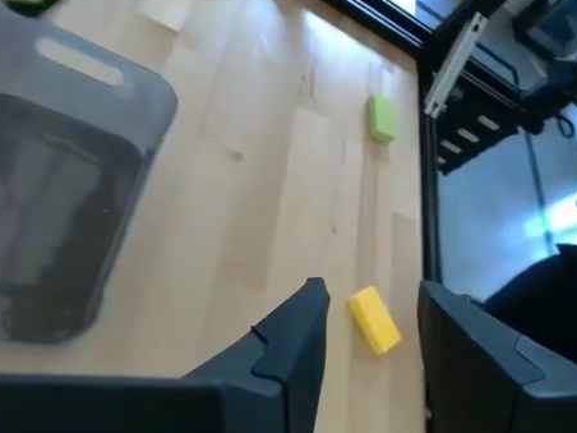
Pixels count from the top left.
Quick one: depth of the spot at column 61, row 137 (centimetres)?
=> 35.4 centimetres
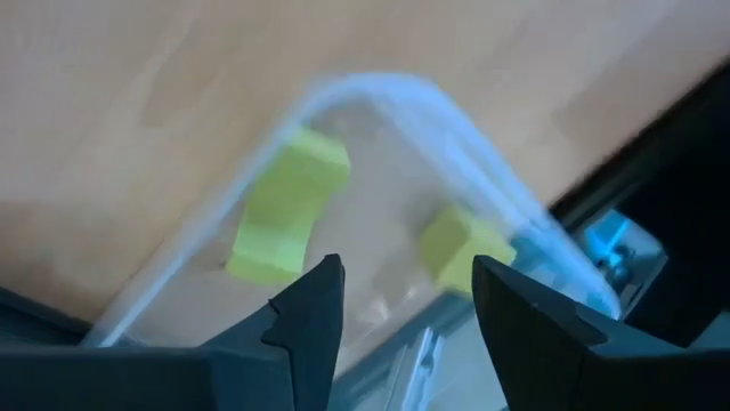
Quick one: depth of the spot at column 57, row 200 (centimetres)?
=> 15.2 centimetres
